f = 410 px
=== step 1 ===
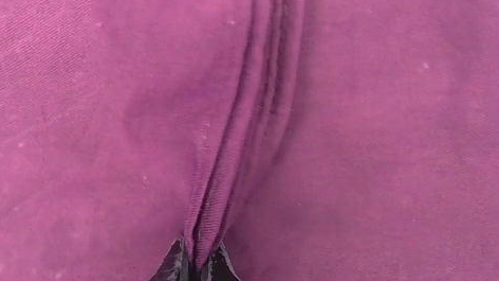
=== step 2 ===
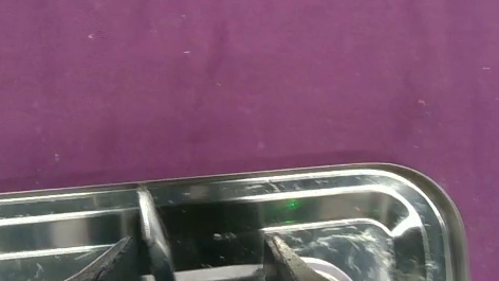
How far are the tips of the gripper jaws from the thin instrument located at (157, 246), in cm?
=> 1.7 centimeters
